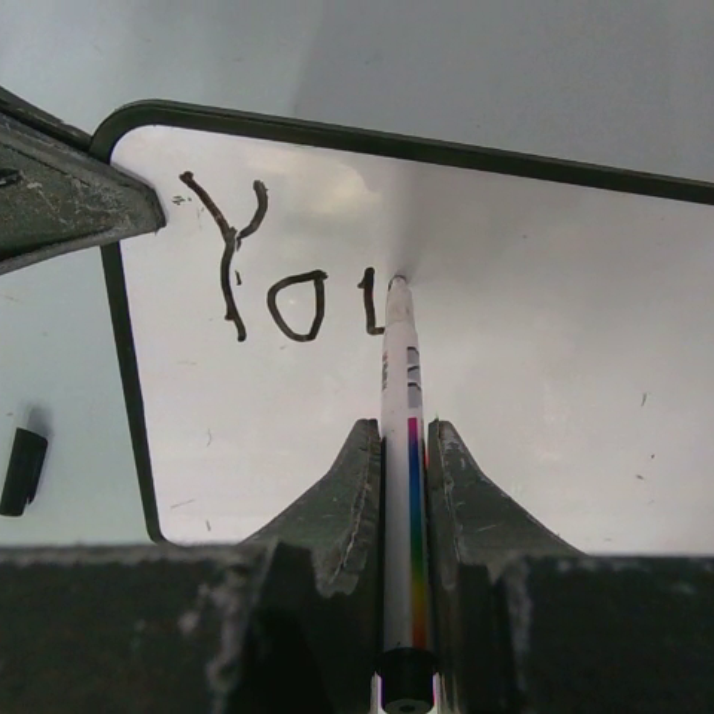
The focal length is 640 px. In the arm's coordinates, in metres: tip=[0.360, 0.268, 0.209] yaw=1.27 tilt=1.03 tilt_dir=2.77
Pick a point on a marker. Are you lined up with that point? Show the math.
Marker: at (408, 661)
Going straight down, the gripper lands at: (408, 433)
Gap right in the picture: about -0.007 m
Gap up in the picture: about -0.031 m
Picture right, in the arm's axes = (cos(yaw), sin(yaw)) = (cos(1.27), sin(1.27)) = (0.296, 0.955)
Picture up, in the arm's axes = (-sin(yaw), cos(yaw)) = (-0.955, 0.296)
Move = gap right * picture right + gap up * picture up = -0.007 * (0.296, 0.955) + (-0.031) * (-0.955, 0.296) = (0.028, -0.016) m
Goal = tip + move = (0.360, 0.268) + (0.028, -0.016) = (0.388, 0.252) m
Length of the move = sqrt(0.028^2 + (-0.016)^2) = 0.032 m
Lined up (within 0.02 m)? 0.032 >= 0.02, so no
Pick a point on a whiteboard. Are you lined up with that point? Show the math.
Whiteboard: at (687, 335)
Going straight down, the gripper lands at: (408, 433)
Gap right in the picture: about 0.103 m
Gap up in the picture: about 0.035 m
Picture right, in the arm's axes = (cos(yaw), sin(yaw)) = (cos(1.27), sin(1.27)) = (0.296, 0.955)
Picture up, in the arm's axes = (-sin(yaw), cos(yaw)) = (-0.955, 0.296)
Move = gap right * picture right + gap up * picture up = 0.103 * (0.296, 0.955) + 0.035 * (-0.955, 0.296) = (-0.003, 0.109) m
Goal = tip + move = (0.360, 0.268) + (-0.003, 0.109) = (0.357, 0.377) m
Length of the move = sqrt((-0.003)^2 + 0.109^2) = 0.109 m
Lined up (within 0.02 m)? 0.109 >= 0.02, so no
